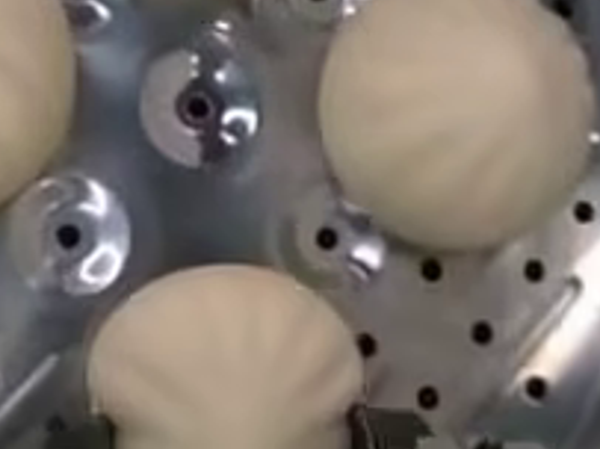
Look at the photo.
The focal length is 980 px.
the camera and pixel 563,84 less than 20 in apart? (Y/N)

Y

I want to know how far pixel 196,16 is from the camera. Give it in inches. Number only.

10.2

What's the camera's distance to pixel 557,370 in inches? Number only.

11.2

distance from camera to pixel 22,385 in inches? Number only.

10.1

